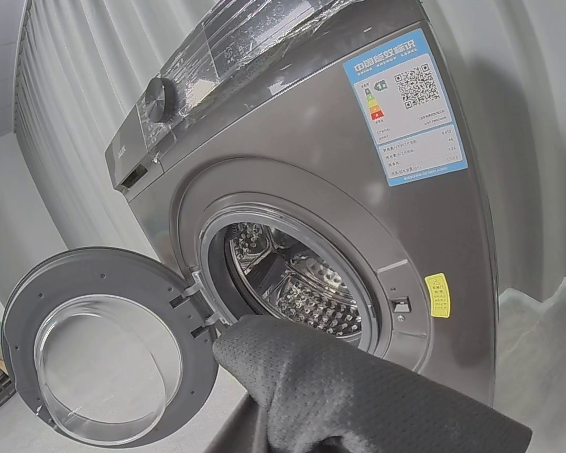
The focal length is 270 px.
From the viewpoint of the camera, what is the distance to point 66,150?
6.108 feet

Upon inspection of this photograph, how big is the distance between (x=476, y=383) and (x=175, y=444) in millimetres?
922

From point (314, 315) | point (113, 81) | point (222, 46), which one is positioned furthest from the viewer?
point (113, 81)

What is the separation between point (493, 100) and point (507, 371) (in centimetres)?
66.5

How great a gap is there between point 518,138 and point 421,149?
1.850 ft

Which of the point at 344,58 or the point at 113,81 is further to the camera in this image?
the point at 113,81

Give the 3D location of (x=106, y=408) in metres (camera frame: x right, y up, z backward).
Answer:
(-0.369, -0.377, -0.433)

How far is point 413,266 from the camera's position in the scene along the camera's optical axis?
247mm

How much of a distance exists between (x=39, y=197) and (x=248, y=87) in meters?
4.56

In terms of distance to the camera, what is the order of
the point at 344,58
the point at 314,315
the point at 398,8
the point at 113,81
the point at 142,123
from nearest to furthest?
1. the point at 398,8
2. the point at 344,58
3. the point at 142,123
4. the point at 314,315
5. the point at 113,81

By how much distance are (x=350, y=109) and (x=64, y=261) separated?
1.674 feet

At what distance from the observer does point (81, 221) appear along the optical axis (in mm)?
2373

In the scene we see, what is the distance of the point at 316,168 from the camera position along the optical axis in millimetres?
259

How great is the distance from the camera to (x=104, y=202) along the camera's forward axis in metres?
1.79

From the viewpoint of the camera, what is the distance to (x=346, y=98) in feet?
0.69

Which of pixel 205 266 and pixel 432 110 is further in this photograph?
pixel 205 266

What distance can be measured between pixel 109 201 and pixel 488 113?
210.3 cm

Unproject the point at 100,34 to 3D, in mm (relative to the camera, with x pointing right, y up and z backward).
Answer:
(-901, 975, -1035)

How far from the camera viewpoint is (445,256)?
224 mm

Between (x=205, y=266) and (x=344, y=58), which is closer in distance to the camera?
(x=344, y=58)

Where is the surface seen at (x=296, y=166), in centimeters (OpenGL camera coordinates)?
(1.4, 6.1, -27.5)

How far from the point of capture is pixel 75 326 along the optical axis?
0.41 m

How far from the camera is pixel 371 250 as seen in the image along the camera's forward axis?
0.903 ft
